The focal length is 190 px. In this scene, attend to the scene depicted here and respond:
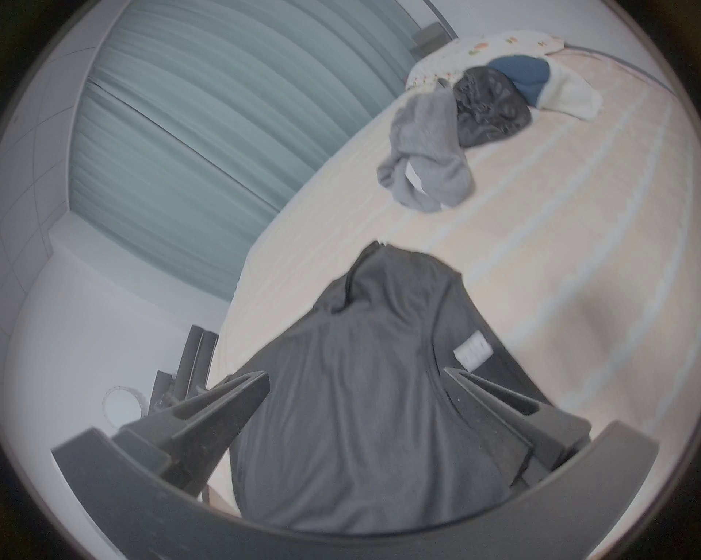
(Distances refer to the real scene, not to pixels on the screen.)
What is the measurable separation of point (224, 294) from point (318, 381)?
248.1 cm

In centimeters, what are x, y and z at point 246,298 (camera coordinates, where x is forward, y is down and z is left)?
(78.3, 7.9, 46.4)

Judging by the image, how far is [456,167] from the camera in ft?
0.683

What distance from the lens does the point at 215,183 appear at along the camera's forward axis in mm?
1194

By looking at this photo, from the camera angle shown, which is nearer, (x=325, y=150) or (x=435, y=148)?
(x=435, y=148)

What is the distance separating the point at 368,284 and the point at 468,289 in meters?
0.130

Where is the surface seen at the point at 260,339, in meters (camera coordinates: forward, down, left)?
(0.475, 0.160, 0.243)

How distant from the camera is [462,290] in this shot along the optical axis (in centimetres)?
18.4

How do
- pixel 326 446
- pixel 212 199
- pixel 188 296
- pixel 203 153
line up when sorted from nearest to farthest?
pixel 326 446
pixel 203 153
pixel 212 199
pixel 188 296

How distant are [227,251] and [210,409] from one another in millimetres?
2040

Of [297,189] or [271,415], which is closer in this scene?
[271,415]

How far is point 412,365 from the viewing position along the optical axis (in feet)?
0.603

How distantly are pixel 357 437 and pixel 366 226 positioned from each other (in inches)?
13.47

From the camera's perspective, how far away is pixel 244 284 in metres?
0.946

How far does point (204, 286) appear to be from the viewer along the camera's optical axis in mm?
2020

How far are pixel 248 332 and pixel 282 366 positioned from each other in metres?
0.302

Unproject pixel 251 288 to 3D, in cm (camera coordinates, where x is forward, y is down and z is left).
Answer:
(79.0, 3.5, 44.3)

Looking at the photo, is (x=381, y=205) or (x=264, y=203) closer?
(x=381, y=205)

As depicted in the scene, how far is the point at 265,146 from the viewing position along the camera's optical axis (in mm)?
1078

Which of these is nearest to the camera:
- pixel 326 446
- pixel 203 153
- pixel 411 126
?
pixel 326 446

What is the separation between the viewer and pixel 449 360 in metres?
0.161

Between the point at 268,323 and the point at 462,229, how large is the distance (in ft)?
1.583

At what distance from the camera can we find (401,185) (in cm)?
29.1
